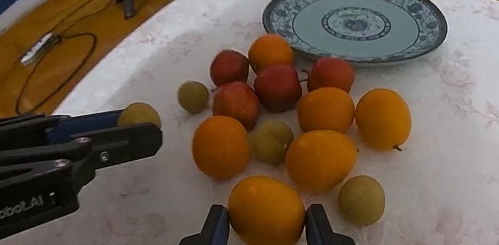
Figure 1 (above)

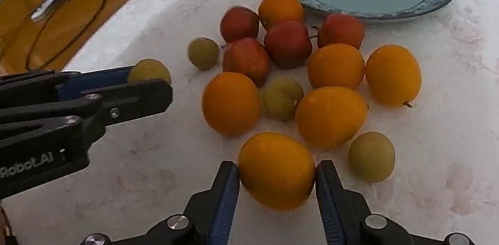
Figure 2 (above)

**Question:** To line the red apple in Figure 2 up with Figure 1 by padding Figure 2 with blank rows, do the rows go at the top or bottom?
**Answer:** top

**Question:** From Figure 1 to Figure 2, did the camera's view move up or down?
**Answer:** down

